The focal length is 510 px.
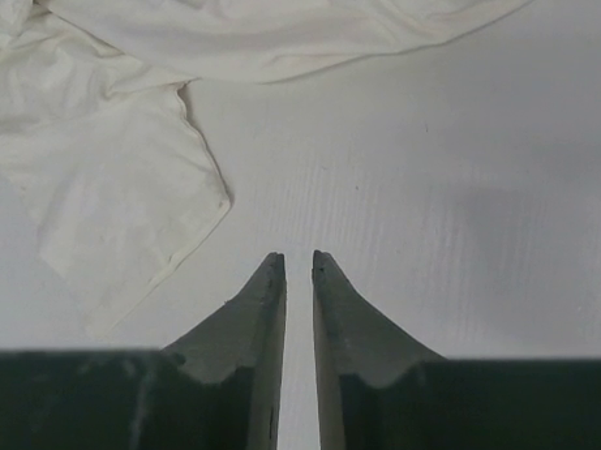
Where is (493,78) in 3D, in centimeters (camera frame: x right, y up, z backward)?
(9.8, 7.4, -25.4)

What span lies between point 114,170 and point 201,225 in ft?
0.303

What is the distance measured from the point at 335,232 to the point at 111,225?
188 millimetres

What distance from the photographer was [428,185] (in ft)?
0.899

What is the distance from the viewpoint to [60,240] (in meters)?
0.418

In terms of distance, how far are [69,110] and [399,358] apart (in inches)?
15.83

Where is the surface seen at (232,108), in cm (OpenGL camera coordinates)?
(-4.5, 7.7, -33.3)

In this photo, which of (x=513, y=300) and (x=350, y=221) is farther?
(x=350, y=221)

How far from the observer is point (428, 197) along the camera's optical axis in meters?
0.275

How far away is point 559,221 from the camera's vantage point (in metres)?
0.244

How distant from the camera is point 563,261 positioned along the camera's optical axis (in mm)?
245

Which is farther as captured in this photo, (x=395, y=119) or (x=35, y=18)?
(x=35, y=18)

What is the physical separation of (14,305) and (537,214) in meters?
0.442

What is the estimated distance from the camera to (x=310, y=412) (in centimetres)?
32.0

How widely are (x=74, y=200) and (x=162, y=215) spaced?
95 millimetres

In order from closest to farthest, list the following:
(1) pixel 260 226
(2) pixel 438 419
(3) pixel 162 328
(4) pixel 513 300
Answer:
1. (2) pixel 438 419
2. (4) pixel 513 300
3. (1) pixel 260 226
4. (3) pixel 162 328

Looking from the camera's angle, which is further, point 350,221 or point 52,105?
point 52,105

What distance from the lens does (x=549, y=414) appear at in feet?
0.103

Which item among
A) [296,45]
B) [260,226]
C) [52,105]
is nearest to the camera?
[296,45]

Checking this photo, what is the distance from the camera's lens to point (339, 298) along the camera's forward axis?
0.346 feet

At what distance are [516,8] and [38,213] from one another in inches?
15.48

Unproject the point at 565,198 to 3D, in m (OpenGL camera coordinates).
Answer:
(0.127, 0.013, -0.242)

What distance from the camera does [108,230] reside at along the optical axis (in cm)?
39.3
